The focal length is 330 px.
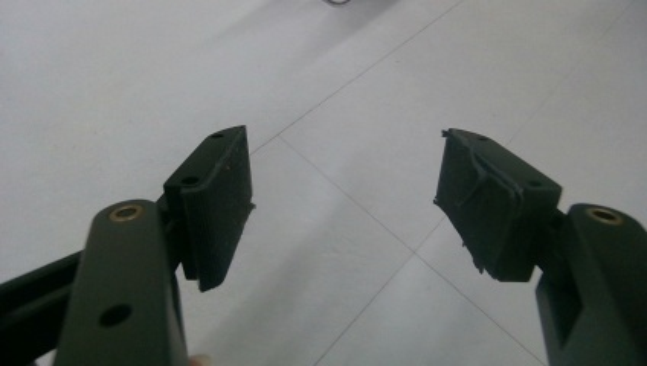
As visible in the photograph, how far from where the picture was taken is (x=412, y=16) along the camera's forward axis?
23.5 cm

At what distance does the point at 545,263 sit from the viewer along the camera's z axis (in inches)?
3.04

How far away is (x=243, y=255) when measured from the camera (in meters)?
0.15

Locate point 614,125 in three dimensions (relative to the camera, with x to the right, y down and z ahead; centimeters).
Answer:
(16.7, -3.3, 18.9)

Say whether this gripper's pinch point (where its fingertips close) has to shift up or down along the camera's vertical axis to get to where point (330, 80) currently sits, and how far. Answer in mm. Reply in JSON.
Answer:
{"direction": "up", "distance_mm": 58}

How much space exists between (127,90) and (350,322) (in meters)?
0.18

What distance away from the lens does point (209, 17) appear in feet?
0.76

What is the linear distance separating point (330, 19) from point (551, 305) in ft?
0.72

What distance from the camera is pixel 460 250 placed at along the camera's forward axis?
15.0 cm

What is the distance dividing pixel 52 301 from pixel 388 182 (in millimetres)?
136

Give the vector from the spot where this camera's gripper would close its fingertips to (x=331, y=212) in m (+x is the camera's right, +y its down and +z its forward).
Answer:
(-0.001, 0.019, 0.050)

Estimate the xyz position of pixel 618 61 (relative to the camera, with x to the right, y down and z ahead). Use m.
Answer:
(0.195, -0.080, 0.218)

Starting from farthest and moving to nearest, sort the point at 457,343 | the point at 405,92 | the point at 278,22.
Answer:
the point at 278,22, the point at 405,92, the point at 457,343

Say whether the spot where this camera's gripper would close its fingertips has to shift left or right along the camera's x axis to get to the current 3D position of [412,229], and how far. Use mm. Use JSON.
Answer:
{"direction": "right", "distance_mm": 37}

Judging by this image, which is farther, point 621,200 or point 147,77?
point 147,77

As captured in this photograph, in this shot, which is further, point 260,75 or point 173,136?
point 260,75

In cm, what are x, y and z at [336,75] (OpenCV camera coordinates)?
(0.8, -6.6, 20.4)

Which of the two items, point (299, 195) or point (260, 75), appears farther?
point (260, 75)

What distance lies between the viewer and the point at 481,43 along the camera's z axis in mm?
223

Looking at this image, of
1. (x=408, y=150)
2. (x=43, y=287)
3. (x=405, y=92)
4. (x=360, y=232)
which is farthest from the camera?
(x=405, y=92)

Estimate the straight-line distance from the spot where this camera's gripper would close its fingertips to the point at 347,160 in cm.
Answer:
6.6

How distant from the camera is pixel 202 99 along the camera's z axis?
0.19 meters

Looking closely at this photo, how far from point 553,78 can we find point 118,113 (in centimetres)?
26.3

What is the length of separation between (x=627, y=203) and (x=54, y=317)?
228mm

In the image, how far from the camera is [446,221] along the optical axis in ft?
0.52

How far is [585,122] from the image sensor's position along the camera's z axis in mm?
190

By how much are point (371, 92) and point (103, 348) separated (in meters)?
0.18
